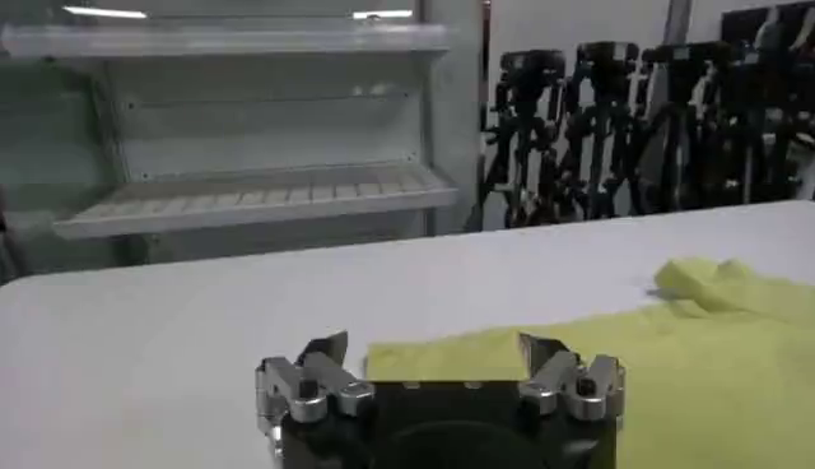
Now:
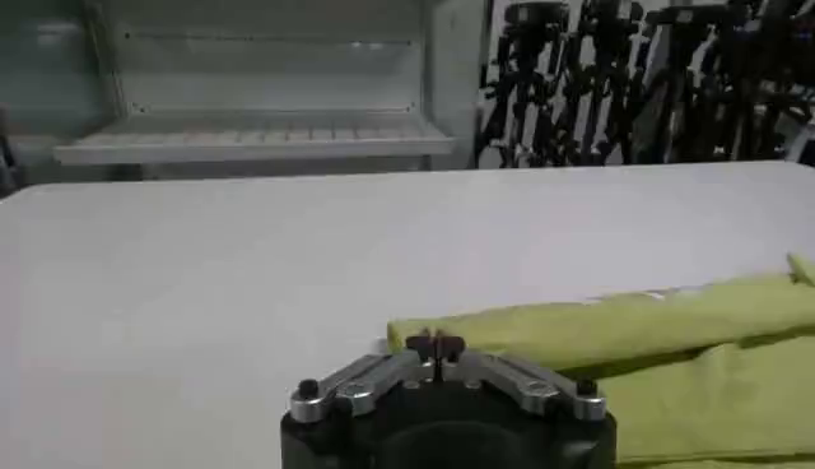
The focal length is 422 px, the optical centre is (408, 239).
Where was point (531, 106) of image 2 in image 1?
[533, 151]
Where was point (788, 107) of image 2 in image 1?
[797, 135]
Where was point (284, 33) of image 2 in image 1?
[283, 94]
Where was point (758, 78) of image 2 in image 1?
[762, 107]
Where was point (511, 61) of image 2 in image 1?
[510, 107]
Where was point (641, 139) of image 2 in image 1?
[648, 174]
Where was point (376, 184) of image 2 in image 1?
[375, 255]
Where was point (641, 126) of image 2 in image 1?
[647, 161]
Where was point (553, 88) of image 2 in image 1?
[554, 133]
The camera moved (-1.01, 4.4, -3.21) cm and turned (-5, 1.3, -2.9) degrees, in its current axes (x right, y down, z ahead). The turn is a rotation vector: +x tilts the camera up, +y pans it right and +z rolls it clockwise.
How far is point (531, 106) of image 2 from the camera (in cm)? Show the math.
Match in image 1: (533, 151)
Lens distortion: small
With the camera's turn undone = (533, 151) rotated by (5, -1.3, 2.9) degrees = (531, 119)
Parallax in y = 119 − 106 = 13 px
Pixels from centre = 119 − 239 = -120 px
Depth = (focal length × move down − pixels from centre × move ahead) ÷ parallax = (422 × 4.4 − (-120) × (-3.21)) ÷ 13 = (1856.8 − 385.2) ÷ 13 = 1471.6 ÷ 13 = 113.2 cm
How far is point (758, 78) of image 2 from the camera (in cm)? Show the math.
Match in image 1: (762, 107)
Lens distortion: small
With the camera's turn undone = (762, 107) rotated by (5, -1.3, 2.9) degrees = (763, 87)
Parallax in y = 87 − 78 = 9 px, too small to triangulate
Depth ≈ 132.0 cm
